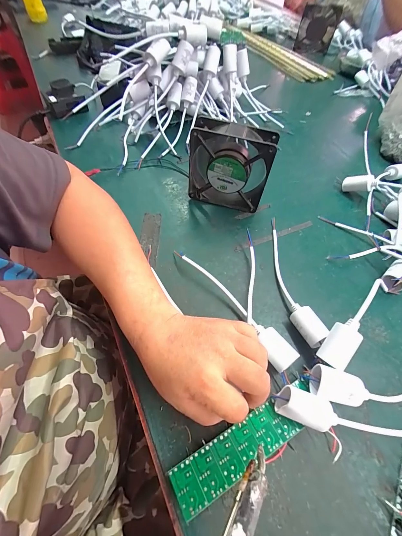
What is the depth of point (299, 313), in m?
0.319
